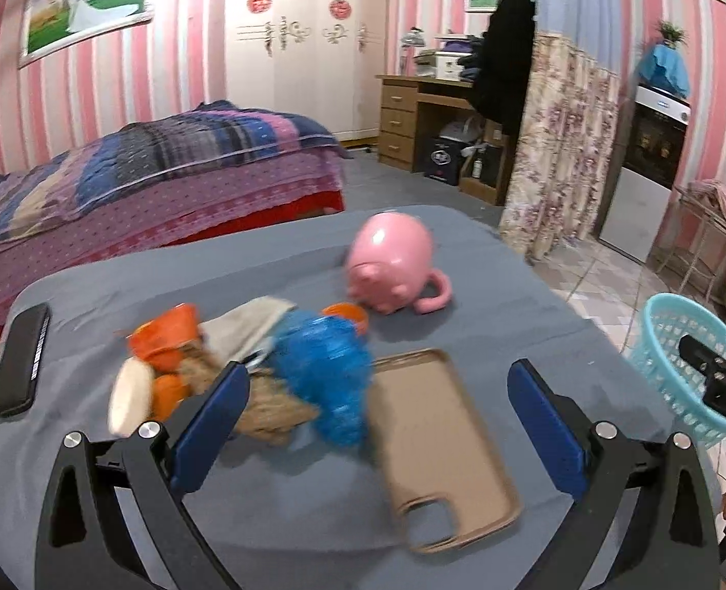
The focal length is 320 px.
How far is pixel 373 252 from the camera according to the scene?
26.4 centimetres

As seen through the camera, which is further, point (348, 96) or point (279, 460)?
point (348, 96)

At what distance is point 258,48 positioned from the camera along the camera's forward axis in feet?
5.80

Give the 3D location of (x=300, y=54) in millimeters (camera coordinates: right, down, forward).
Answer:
(-534, -1924, 1986)

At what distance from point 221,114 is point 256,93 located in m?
0.95

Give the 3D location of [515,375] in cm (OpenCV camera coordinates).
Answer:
(5.4, 2.9, 10.1)

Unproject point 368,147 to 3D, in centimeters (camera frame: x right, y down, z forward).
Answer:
(4.1, -141.8, 283.1)

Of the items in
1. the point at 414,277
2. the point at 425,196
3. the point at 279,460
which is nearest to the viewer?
the point at 279,460

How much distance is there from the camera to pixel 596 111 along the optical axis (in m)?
0.94

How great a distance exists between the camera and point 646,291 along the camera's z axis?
1.12 m

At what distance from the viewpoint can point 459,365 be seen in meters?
0.24

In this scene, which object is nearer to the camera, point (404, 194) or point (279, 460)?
point (279, 460)

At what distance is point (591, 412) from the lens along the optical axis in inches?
7.69

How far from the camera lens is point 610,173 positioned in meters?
1.34

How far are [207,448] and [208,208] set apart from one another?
3.530 ft

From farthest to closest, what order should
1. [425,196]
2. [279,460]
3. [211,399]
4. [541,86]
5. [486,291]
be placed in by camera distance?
[425,196] > [541,86] > [486,291] > [279,460] > [211,399]

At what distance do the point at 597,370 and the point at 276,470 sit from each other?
0.910ft

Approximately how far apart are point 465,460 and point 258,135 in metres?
1.14

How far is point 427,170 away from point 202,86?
2.14 m

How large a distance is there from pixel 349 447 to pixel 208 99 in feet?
10.09

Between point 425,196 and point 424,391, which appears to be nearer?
point 424,391

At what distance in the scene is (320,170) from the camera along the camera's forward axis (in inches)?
46.04

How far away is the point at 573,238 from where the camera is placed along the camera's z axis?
1.38m
